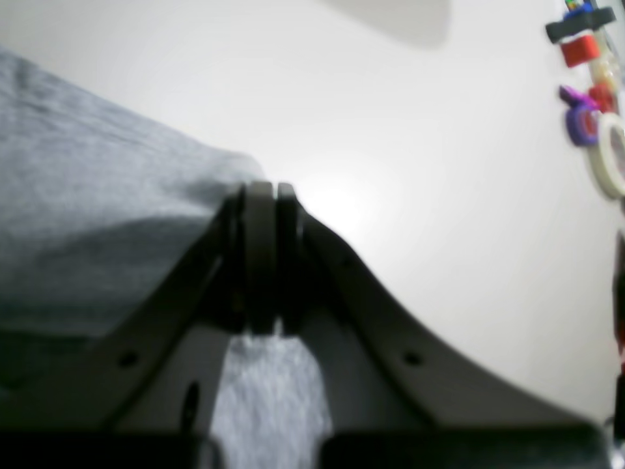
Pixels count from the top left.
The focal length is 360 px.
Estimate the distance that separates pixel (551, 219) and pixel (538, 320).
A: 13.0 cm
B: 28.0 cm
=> A
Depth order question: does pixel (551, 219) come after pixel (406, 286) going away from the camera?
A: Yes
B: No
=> A
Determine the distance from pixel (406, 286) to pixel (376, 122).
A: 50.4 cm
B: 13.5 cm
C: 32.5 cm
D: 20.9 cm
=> B
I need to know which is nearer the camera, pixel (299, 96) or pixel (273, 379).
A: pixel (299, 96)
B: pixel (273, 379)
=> B
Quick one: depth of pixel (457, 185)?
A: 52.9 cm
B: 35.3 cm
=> B
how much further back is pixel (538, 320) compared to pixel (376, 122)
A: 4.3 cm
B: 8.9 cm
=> B
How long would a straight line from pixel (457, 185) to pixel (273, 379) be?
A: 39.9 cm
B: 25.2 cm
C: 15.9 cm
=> B
